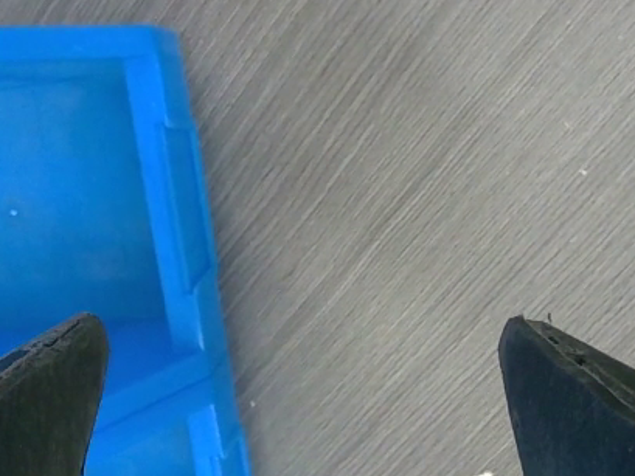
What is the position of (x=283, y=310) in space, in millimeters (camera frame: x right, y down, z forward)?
(-17, 38, 347)

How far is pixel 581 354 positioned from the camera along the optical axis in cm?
11.6

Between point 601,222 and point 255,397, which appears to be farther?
point 255,397

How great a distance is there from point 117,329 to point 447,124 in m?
0.194

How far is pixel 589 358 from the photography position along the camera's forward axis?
0.113 metres

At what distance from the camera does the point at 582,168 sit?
0.308 metres

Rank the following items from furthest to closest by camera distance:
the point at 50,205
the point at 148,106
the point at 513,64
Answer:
1. the point at 50,205
2. the point at 513,64
3. the point at 148,106

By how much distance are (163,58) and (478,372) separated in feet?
0.696

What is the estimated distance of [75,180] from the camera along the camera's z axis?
0.345 meters

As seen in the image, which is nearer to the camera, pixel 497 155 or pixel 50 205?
pixel 497 155

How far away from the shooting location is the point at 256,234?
340mm

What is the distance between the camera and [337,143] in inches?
12.74

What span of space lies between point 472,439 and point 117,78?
255 millimetres

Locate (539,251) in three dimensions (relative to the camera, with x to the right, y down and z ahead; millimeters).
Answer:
(107, 7, 320)

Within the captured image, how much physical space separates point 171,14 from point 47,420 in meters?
0.251

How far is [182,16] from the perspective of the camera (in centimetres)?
32.2

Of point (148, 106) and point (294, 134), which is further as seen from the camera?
point (294, 134)

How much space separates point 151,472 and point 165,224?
16.8 cm

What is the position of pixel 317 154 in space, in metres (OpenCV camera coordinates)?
(0.000, -0.040, 0.326)

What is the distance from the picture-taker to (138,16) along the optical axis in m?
0.325

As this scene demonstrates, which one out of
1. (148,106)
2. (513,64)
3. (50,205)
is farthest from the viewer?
(50,205)

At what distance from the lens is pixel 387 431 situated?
1.158 ft

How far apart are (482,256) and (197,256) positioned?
136 mm
